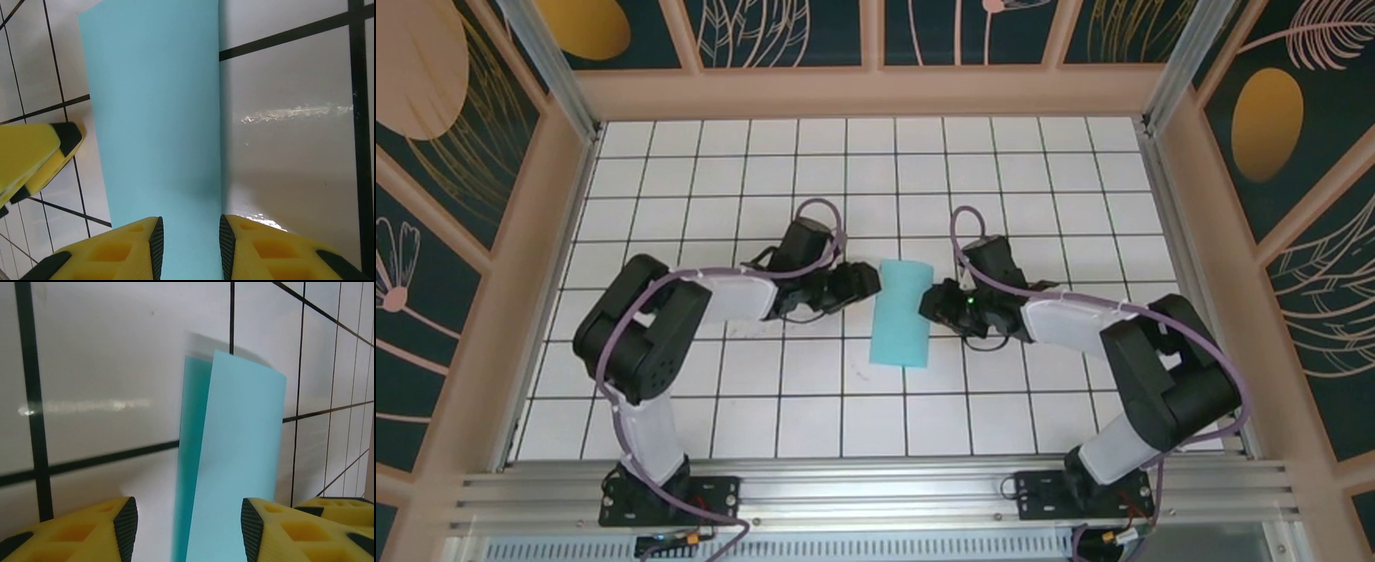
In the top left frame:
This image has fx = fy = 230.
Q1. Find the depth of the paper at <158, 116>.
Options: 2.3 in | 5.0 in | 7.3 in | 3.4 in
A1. 5.0 in

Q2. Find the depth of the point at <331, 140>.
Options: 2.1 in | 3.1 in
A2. 3.1 in

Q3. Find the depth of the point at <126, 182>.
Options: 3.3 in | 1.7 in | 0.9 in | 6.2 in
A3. 6.2 in

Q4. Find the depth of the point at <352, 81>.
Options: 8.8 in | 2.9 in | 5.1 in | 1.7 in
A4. 2.9 in

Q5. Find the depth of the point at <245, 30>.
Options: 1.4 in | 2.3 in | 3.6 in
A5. 3.6 in

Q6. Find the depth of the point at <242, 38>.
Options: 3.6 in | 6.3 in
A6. 3.6 in

